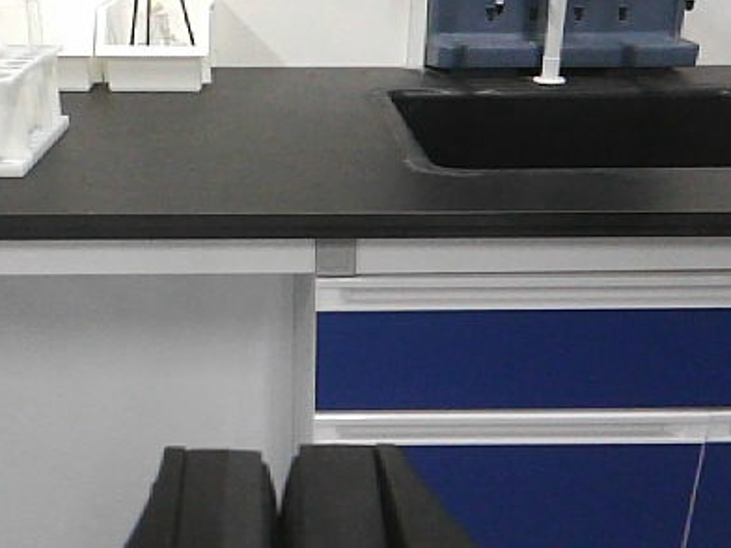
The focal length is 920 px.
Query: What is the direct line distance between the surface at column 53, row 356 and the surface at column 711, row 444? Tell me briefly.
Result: The distance is about 83 cm.
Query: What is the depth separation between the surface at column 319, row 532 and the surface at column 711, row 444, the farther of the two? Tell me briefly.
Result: Roughly 87 cm.
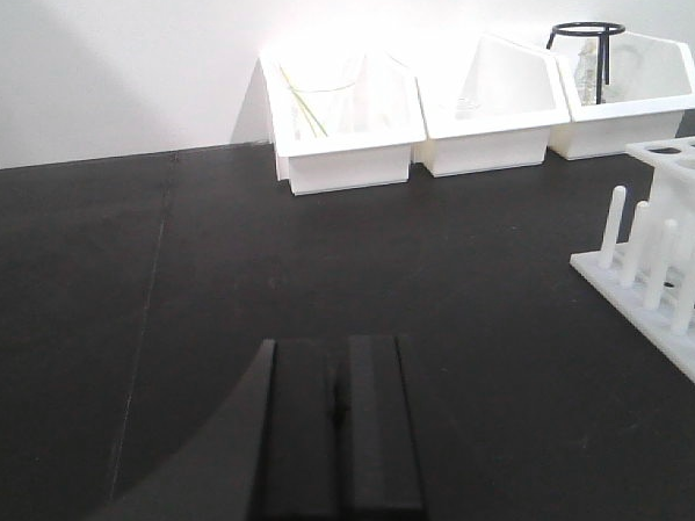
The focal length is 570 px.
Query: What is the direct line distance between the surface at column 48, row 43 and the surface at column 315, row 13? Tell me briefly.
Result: The distance is about 34 cm.
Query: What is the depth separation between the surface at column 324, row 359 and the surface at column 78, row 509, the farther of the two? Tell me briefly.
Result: Roughly 19 cm.
